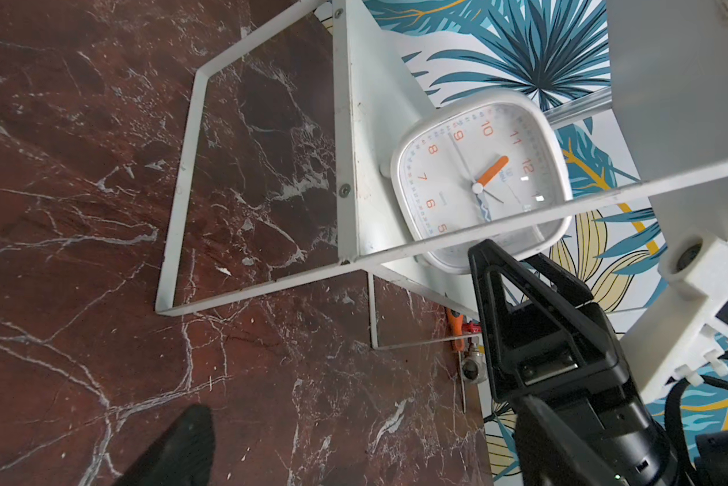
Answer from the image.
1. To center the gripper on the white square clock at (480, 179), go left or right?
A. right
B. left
A
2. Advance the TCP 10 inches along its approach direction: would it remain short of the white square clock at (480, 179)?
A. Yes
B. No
B
